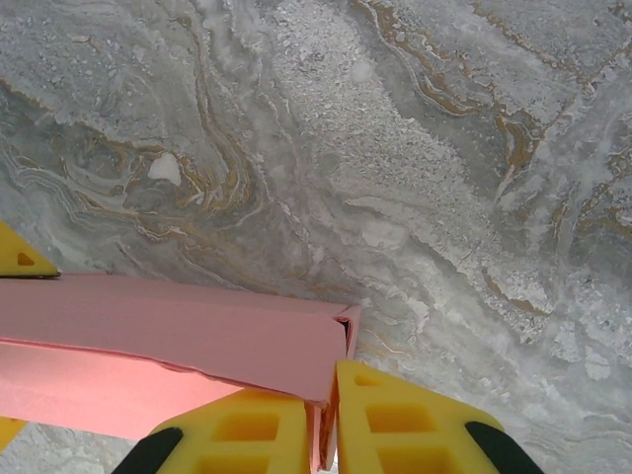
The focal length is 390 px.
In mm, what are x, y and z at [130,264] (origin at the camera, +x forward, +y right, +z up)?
(229, -111, -16)

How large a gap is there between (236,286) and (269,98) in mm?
110

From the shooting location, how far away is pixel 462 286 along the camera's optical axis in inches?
8.00

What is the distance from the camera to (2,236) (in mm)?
143

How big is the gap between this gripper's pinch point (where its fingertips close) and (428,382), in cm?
13.1

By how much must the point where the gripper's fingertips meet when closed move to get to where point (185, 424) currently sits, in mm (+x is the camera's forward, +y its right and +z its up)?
(-28, -24, 3)

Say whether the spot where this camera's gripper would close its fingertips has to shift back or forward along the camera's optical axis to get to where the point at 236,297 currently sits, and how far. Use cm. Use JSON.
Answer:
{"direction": "forward", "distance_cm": 10.9}

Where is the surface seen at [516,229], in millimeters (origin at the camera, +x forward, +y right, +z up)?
(201, 105, 4)

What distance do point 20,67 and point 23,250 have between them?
0.169m

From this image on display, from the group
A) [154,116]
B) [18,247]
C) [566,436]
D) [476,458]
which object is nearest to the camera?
[476,458]

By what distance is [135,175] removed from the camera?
23.1cm

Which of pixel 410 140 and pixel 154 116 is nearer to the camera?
pixel 410 140

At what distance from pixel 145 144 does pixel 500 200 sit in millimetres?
206

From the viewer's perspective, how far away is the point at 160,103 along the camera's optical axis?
0.760 feet

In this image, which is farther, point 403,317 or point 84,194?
point 84,194

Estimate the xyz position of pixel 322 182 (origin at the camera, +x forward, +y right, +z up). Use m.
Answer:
(0.216, 0.003, 0.031)

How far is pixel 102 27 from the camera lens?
9.44 inches

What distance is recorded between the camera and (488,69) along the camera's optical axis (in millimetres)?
207

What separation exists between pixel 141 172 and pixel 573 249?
244mm

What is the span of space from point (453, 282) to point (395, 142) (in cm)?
8.2

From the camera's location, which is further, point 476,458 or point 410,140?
point 410,140

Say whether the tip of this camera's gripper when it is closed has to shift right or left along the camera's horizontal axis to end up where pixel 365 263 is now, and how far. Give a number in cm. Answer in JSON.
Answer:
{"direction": "right", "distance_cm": 2.5}

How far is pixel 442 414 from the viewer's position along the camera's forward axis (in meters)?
0.067

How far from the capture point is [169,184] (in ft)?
0.749

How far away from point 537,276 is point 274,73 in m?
0.183

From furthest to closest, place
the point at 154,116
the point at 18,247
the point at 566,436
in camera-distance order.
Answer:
the point at 154,116
the point at 566,436
the point at 18,247

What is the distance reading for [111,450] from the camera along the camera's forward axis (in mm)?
224
